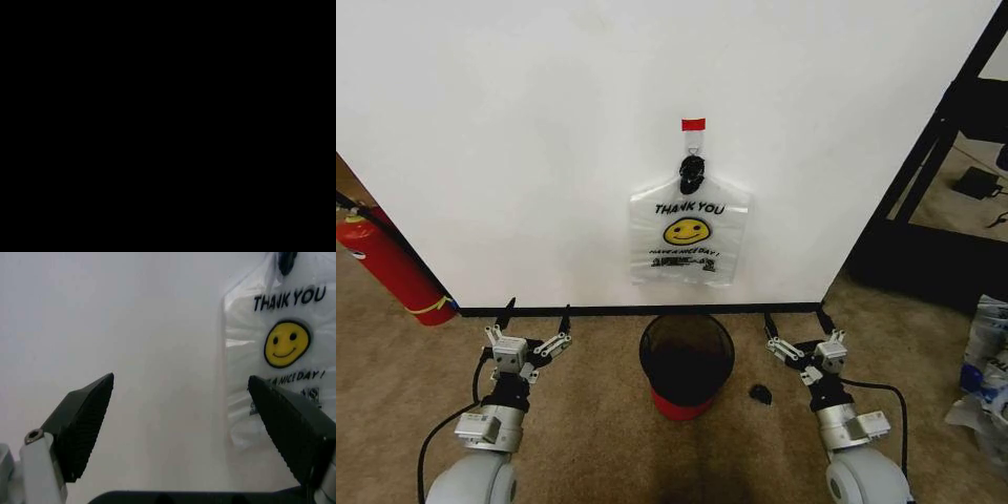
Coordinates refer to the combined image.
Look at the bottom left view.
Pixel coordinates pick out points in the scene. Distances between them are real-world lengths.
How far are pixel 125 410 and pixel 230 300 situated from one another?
1.076 ft

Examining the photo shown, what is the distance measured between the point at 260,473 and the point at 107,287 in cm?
57.4

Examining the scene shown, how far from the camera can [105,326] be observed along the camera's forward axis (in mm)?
400

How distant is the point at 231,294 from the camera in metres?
0.40

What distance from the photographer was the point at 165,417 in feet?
1.50

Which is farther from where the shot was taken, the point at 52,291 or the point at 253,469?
the point at 253,469

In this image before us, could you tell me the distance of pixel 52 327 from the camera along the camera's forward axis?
1.283 ft

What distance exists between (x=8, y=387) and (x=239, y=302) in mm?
574

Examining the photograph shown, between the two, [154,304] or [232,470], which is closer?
[154,304]

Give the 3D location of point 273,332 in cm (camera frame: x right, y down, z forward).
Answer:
(25.7, -8.5, 40.8)

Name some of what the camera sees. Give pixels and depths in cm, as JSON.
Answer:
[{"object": "bag", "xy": [275, 357], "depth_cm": 41.9}]

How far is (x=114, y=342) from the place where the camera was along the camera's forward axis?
409mm

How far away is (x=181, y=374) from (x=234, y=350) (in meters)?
0.13

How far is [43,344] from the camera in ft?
1.30

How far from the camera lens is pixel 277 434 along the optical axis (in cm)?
9.5

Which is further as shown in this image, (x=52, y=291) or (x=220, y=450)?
(x=220, y=450)

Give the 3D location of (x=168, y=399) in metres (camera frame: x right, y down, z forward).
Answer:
(0.003, 0.039, 0.447)

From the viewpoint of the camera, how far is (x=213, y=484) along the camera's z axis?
51.0cm
